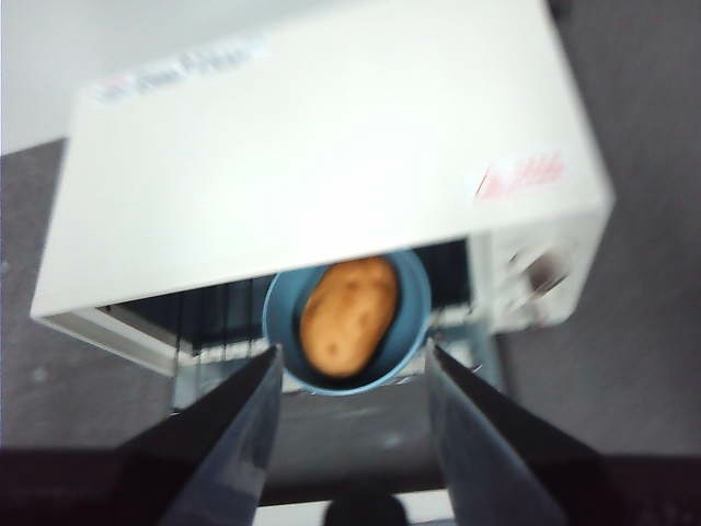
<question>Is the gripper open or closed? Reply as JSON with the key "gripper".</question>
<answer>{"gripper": "open"}</answer>
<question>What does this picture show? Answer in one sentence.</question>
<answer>A robot's gripper is in front of a white appliance that looks like a toaster oven, with a blue bowl holding a brown, potato-like item partly inside it.</answer>
<question>i need the depth for the blue bowl at <411, 296>
Use metres.</question>
<answer>0.360</answer>
<question>What is the distance between the camera and the point at <644, 277> in metres?</question>
<answer>0.444</answer>
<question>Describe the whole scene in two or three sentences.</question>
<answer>A white, box-shaped appliance with a knob on its front right sits on a dark grey surface, seen from above. A blue bowl with a brown, potato-like item in it sticks out of the appliance's open front. Two dark gripper fingers reach in from the bottom of the view, spread apart in front of the bowl.</answer>
<question>I want to know how far the point at <555, 153> is from the camera. Use metres.</question>
<answer>0.287</answer>
